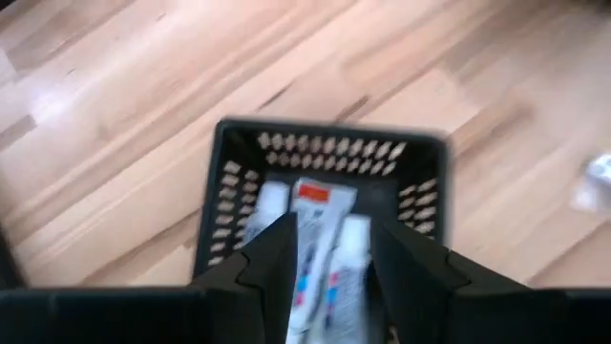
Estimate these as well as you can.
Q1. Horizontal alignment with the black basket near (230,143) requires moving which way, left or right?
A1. left

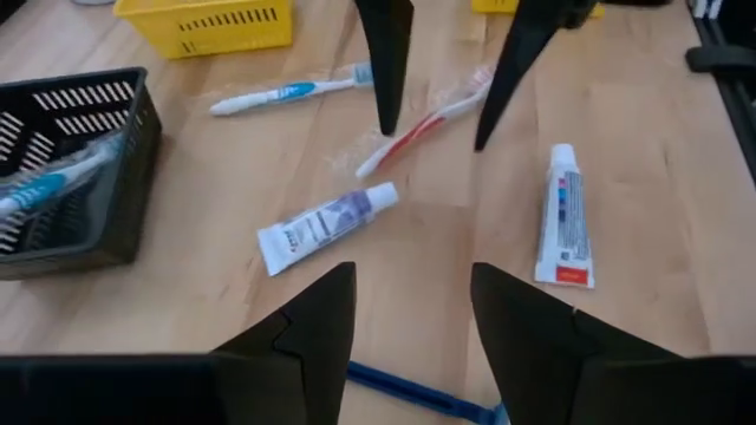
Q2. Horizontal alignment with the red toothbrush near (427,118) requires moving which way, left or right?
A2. right

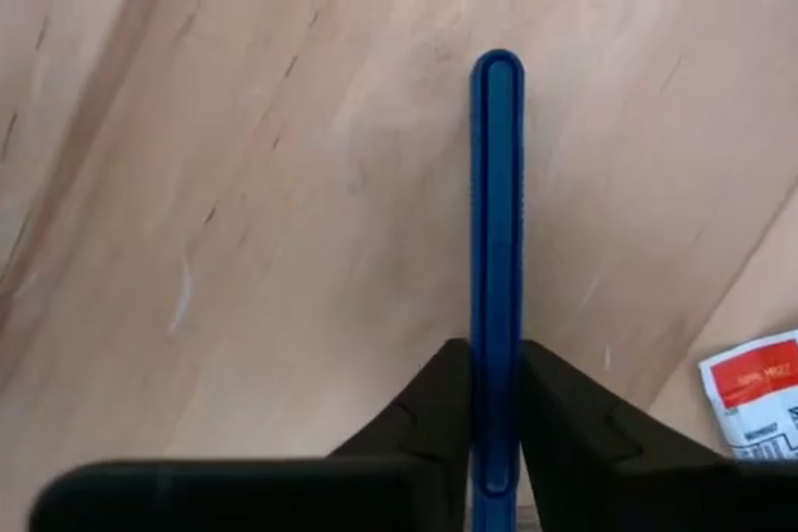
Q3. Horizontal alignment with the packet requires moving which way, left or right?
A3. right

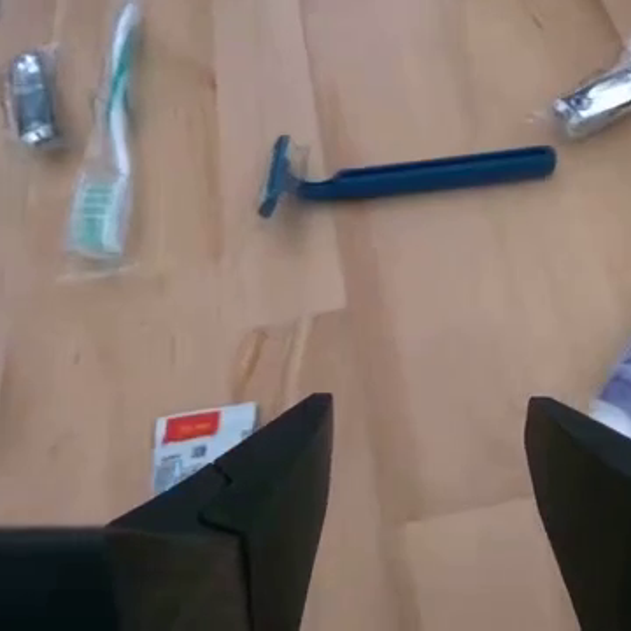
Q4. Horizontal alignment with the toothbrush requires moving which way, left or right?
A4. left

